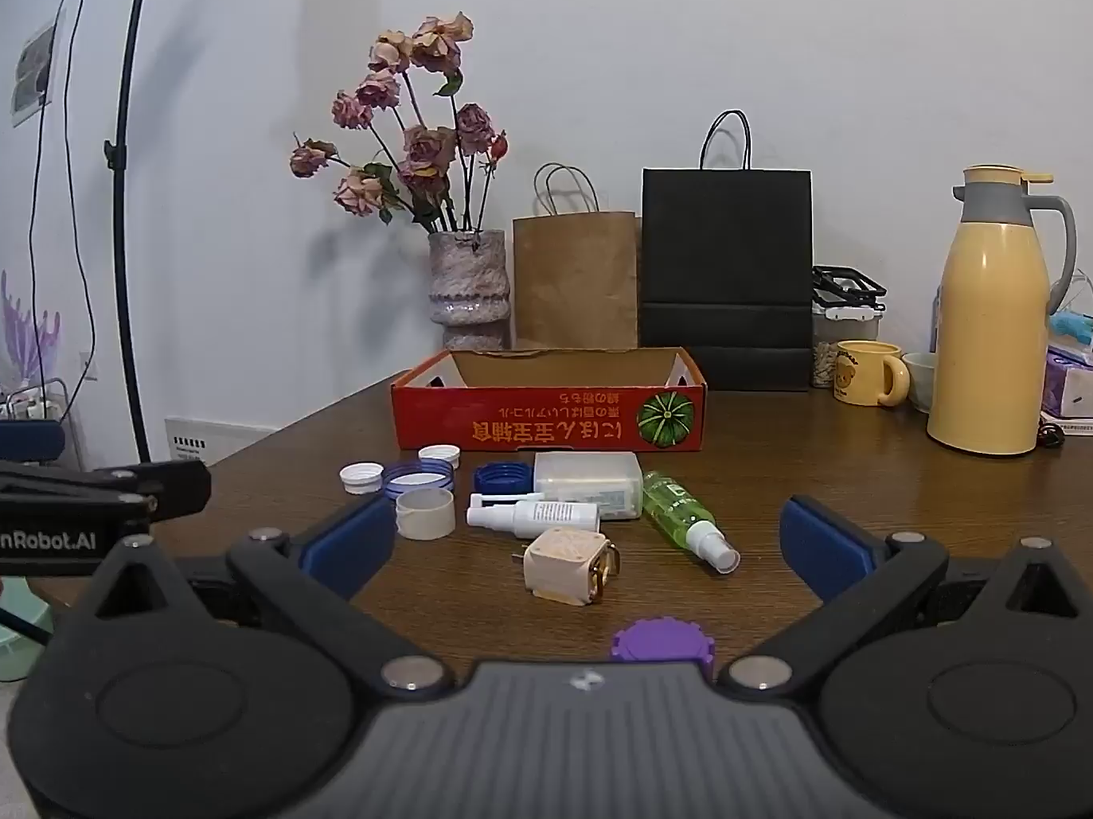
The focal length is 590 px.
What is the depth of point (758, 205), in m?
0.819
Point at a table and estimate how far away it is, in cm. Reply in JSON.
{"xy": [946, 501], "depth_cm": 44.5}
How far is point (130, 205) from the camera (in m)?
1.150
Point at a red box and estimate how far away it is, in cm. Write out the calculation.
Position in the image: (548, 413)
Edge pixels: (392, 399), (705, 399)
Size in the image = 705 - 392 = 313 px
True size: about 32.8 cm
Depth = focal length * true size / size in the image = 590 * 32.8 / 313 = 61.8 cm
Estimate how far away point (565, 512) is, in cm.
41.2
